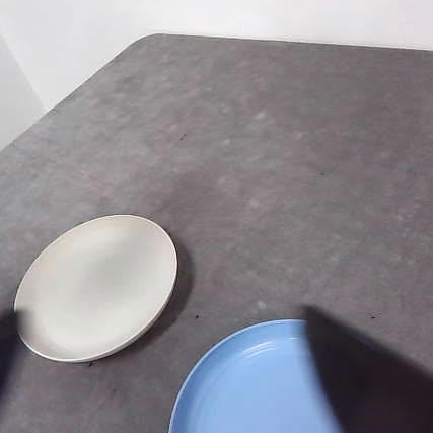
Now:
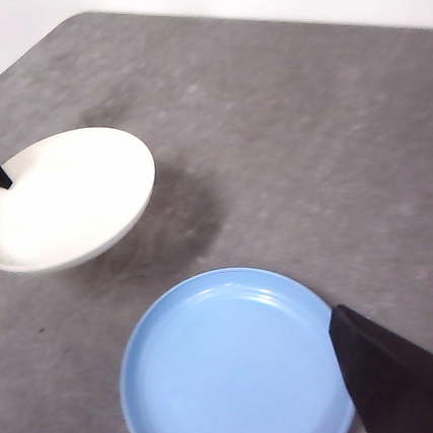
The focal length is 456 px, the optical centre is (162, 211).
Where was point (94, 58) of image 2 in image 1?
[160, 81]
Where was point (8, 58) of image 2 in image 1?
[77, 77]
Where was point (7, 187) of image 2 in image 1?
moved
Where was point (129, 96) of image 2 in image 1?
[193, 122]
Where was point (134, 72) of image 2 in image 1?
[200, 96]
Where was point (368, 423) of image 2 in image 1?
on the gripper
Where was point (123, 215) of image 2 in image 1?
moved
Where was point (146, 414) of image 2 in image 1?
out of view
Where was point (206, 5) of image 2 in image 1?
[279, 28]
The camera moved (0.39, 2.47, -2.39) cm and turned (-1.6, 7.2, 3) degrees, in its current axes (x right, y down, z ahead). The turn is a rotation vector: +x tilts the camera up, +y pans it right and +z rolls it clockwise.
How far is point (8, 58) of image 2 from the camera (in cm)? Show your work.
In image 1: (77, 77)
Lens distortion: small
Without the rotation = (77, 77) rotated by (1.6, -7.2, -3) degrees = (7, 65)
Shift in y = 65 − 58 = 7 px, too small to triangulate
Depth by eye ≈ 127.0 cm
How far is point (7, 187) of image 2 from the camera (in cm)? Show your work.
In image 1: it moved, so can't triangulate
Depth by eye ≈ 48.7 cm
